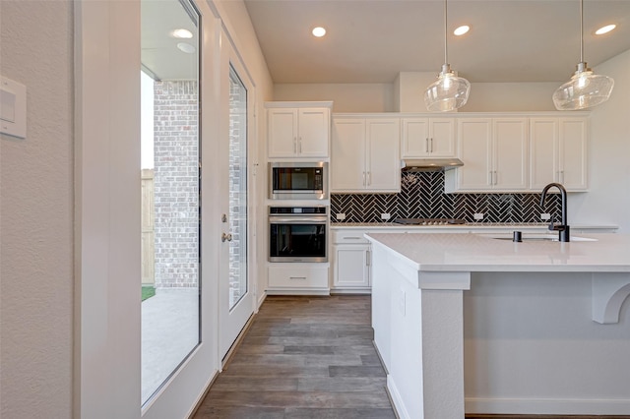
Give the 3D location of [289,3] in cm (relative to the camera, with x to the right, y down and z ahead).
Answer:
(-23, -186, 252)

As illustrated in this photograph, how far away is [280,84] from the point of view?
418cm

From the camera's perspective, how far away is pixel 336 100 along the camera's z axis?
164 inches

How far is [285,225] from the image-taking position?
347 cm

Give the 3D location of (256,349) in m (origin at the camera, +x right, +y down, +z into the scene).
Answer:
(-0.45, 1.08, 2.16)

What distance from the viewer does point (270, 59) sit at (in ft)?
11.5

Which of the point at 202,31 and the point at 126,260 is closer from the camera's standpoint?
the point at 126,260

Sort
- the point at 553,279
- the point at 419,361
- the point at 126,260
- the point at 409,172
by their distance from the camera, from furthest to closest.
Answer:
the point at 409,172
the point at 553,279
the point at 419,361
the point at 126,260

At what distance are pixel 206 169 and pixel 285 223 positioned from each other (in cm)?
187

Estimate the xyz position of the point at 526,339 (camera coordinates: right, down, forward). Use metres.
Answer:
(1.01, 0.63, 1.34)

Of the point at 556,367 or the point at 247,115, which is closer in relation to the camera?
the point at 556,367

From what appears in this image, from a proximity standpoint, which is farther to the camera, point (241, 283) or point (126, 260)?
point (241, 283)

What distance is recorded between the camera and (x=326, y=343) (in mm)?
2254

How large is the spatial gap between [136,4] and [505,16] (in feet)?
10.6

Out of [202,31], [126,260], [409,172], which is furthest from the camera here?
[409,172]

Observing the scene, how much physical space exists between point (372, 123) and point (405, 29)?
111 centimetres

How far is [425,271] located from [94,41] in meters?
1.30

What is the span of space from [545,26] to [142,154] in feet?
12.7

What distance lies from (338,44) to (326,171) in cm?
144

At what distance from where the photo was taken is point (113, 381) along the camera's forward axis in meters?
0.87

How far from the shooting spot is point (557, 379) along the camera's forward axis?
1359 mm

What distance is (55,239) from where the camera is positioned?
2.22 ft

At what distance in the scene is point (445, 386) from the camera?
43.1 inches
